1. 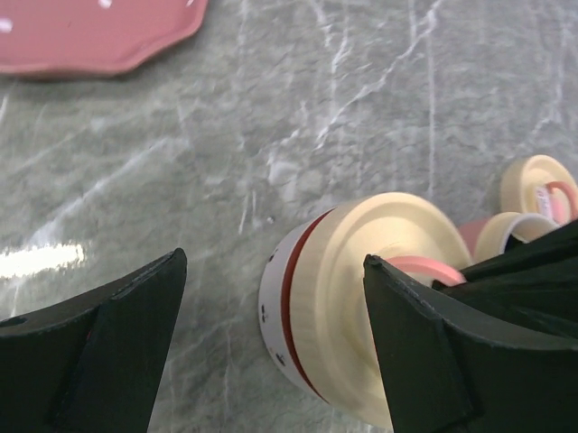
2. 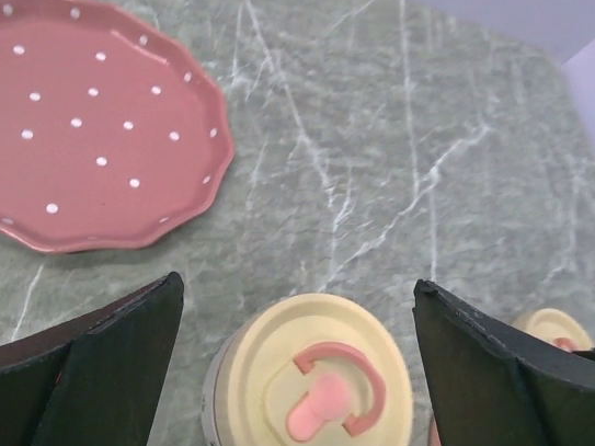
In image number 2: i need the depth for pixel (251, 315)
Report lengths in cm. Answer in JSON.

{"result_cm": 29.9}

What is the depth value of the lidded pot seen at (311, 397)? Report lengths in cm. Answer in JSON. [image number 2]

{"result_cm": 22.6}

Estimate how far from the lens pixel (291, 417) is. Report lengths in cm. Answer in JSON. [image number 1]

{"result_cm": 20.7}

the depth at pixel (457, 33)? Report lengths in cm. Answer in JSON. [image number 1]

{"result_cm": 36.5}

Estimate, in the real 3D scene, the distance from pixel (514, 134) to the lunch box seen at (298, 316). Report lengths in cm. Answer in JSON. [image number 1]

{"result_cm": 35.0}

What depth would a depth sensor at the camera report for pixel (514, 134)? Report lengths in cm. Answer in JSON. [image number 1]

{"result_cm": 37.4}

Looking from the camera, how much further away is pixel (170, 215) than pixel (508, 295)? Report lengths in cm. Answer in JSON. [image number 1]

{"result_cm": 6.6}

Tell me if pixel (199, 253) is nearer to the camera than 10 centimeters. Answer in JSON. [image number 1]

{"result": false}

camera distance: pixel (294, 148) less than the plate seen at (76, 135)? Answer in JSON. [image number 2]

{"result": false}

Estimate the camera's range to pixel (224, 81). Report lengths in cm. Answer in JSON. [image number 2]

{"result_cm": 37.5}

